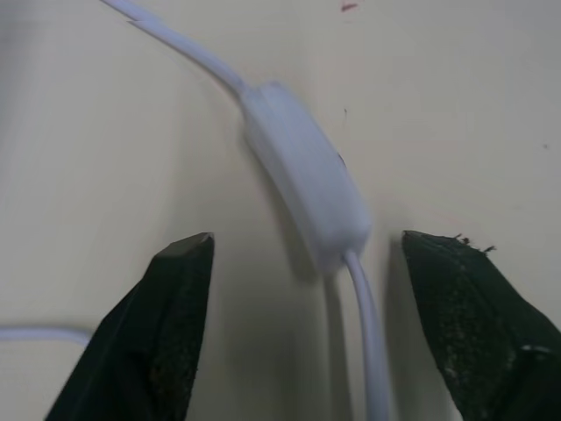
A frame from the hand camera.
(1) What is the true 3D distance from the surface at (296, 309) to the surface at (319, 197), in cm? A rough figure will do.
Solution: 3
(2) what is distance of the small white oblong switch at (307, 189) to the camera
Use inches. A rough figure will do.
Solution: 4
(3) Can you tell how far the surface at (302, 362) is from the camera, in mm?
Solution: 94
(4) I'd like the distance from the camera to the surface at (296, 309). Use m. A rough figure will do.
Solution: 0.10
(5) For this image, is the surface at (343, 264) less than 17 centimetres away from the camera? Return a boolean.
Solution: True
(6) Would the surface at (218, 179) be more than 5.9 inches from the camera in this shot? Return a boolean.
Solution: False
